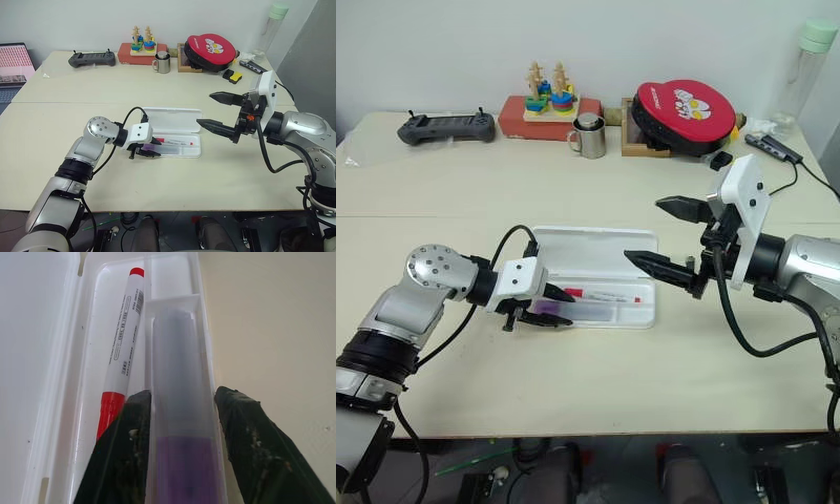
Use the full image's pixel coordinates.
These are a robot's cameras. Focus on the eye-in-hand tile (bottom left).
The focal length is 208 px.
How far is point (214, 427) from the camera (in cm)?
11.3
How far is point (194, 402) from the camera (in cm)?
11.8
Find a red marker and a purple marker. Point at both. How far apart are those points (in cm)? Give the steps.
Red marker: at (121, 352), depth ≈ 12.4 cm
Purple marker: at (181, 426), depth ≈ 11.0 cm
Difference across the image ≈ 5.3 cm
Depth difference = 12.4 − 11.0 = 1.4 cm
Straight-line distance = √(difference across the image² + depth difference²) = √(5.3² + 1.4²) = 5.5 cm
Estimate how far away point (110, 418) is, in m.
0.111
